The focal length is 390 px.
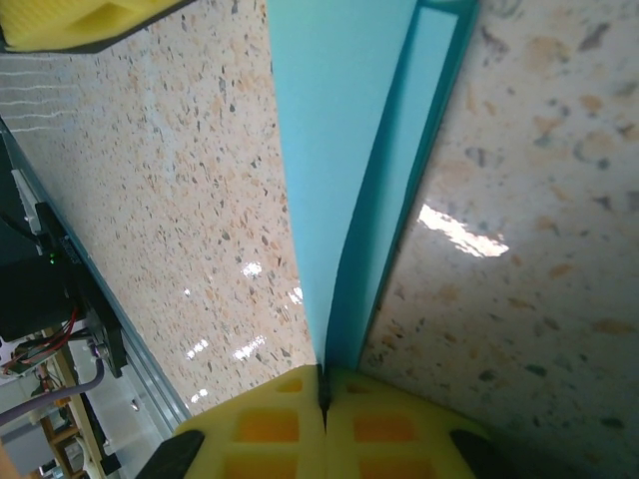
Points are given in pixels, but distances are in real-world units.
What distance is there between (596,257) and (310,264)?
2.07 inches

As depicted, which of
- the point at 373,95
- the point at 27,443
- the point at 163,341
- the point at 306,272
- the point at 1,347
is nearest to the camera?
the point at 373,95

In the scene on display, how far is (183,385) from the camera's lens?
0.668ft

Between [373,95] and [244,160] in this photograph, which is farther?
[244,160]

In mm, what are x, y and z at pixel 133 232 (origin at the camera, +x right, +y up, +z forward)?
(-90, 6, 187)

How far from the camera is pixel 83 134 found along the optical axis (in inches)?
8.07

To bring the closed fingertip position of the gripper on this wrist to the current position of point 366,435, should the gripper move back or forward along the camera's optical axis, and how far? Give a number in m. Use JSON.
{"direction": "back", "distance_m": 0.025}

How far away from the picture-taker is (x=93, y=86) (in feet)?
0.550

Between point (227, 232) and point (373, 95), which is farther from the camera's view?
point (227, 232)

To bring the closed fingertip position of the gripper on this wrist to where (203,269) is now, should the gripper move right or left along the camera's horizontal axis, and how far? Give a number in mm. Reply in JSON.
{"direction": "left", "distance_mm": 42}

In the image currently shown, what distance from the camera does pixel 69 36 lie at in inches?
2.56

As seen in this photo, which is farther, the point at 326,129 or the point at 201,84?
the point at 201,84

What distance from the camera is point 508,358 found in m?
0.058

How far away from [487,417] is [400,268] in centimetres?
2.8

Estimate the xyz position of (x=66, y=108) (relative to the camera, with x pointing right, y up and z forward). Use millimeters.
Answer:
(-142, 76, 216)

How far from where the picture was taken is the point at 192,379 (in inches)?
7.37

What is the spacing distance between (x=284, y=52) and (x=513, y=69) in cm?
4.3

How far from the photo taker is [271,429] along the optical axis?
7.1 cm

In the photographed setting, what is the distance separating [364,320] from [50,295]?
1.108 ft

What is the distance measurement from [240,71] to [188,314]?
0.356ft

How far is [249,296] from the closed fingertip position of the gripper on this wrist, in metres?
0.037

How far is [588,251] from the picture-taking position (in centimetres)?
4.6

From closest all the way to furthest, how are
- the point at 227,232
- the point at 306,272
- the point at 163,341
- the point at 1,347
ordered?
the point at 306,272, the point at 227,232, the point at 163,341, the point at 1,347

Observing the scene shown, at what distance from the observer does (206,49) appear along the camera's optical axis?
93mm

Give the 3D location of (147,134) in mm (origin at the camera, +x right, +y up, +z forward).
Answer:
(-61, 39, 137)

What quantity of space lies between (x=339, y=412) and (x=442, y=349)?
0.021m

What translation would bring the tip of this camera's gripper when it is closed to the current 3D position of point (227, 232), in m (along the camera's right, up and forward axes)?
(-0.029, 0.038, 0.020)
